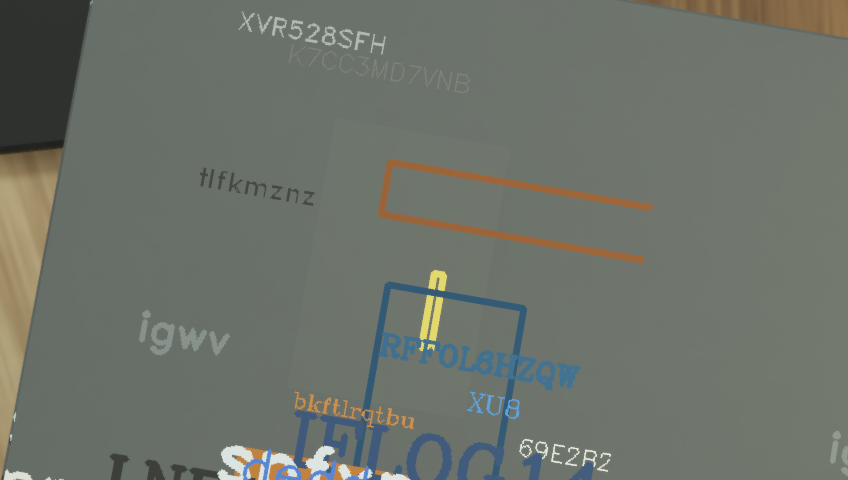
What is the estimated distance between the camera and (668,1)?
36.9 centimetres

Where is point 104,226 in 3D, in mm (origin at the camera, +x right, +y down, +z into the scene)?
(-70, -3, 271)

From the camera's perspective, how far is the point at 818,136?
27.2cm

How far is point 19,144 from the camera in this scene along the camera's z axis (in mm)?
359

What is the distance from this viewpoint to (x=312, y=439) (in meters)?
0.27

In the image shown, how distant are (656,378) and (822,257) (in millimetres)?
45

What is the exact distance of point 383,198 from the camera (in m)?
0.27

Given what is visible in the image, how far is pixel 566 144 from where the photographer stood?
0.892ft

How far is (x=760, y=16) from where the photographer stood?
369 mm

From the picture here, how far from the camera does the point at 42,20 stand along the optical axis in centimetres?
36.0

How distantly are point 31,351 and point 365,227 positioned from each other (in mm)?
78

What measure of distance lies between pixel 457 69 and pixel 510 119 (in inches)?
0.64

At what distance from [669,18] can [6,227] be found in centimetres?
20.7

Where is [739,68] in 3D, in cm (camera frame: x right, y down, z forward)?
(7.0, -3.8, 27.2)

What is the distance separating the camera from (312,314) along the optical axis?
0.887 feet

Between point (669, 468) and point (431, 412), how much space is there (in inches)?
2.11

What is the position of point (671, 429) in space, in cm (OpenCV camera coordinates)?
(5.4, 4.2, 26.9)

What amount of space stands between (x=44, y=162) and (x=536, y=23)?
0.17 metres
